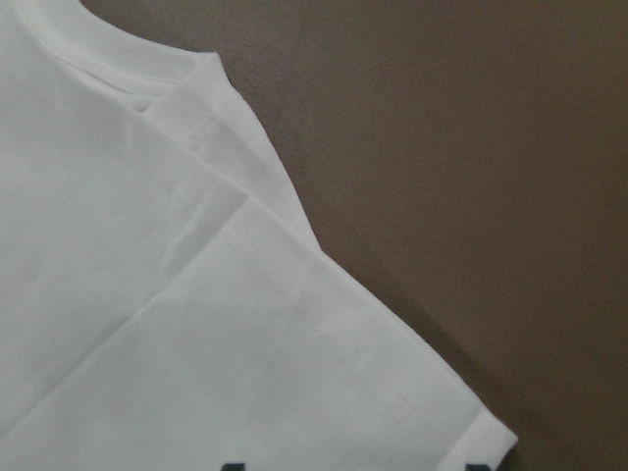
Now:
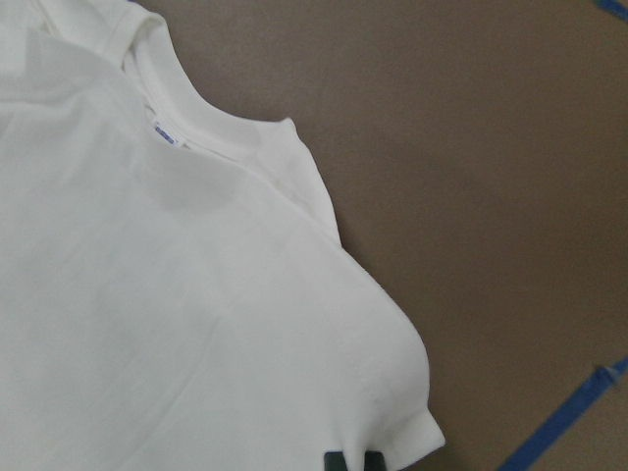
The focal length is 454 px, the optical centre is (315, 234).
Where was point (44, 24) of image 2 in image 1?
out of view
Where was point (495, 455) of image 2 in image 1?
out of view
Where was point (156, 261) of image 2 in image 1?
[31, 283]
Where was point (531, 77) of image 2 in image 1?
[595, 40]
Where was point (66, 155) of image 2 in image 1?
out of view
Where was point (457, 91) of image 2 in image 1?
[491, 55]
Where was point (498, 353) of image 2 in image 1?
[561, 453]
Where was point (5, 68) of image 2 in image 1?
out of view
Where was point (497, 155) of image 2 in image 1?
[550, 145]
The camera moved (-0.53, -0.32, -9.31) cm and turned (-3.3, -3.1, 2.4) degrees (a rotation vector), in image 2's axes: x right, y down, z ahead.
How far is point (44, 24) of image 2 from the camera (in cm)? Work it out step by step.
Match in image 1: out of view, so can't triangulate
Estimated depth ≈ 33.8 cm
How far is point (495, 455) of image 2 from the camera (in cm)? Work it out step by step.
Match in image 1: out of view, so can't triangulate
Estimated depth ≈ 23.5 cm
